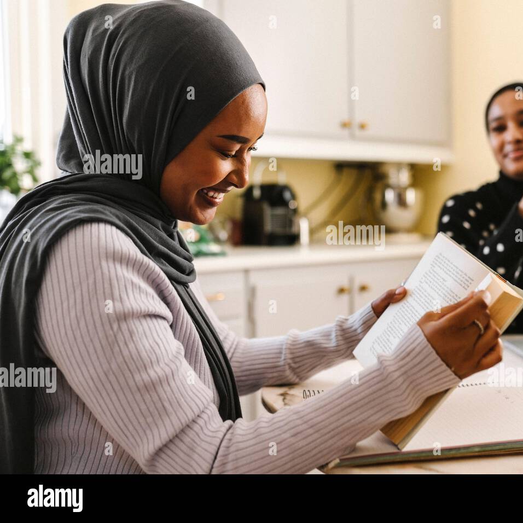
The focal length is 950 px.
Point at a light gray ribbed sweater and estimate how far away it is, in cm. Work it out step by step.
Location: (171, 376)
Edge pixels: (40, 348), (453, 385)
Apparent size = √((453 - 40)² + (385 - 348)²) = 415 px
Actual size ≈ 42.9 cm
Depth = focal length × actual size / apparent size = 950 × 42.9 / 415 = 98.2 cm
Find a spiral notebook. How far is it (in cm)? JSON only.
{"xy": [475, 430], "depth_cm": 105.7}
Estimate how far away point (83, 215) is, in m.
0.987
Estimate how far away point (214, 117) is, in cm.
109.9
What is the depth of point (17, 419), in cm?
101.0
